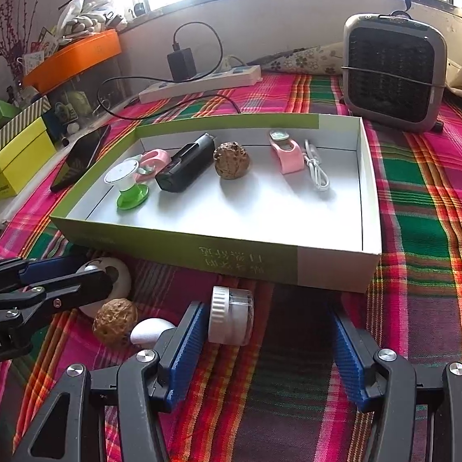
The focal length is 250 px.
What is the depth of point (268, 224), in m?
0.168
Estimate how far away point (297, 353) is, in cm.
11.4
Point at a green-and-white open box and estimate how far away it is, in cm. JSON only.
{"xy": [330, 266], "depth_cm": 11.5}
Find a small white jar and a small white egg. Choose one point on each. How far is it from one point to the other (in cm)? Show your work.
Small white jar: pixel (231, 316), depth ≈ 10.3 cm
Small white egg: pixel (150, 330), depth ≈ 10.6 cm
Difference across the image ≈ 4.1 cm
Depth difference = 10.6 - 10.3 = 0.3 cm
Total distance = √(difference across the image² + depth difference²) = √(4.1² + 0.3²) = 4.1 cm
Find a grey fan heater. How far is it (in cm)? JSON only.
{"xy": [393, 73], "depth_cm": 19.4}
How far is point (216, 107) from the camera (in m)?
0.325
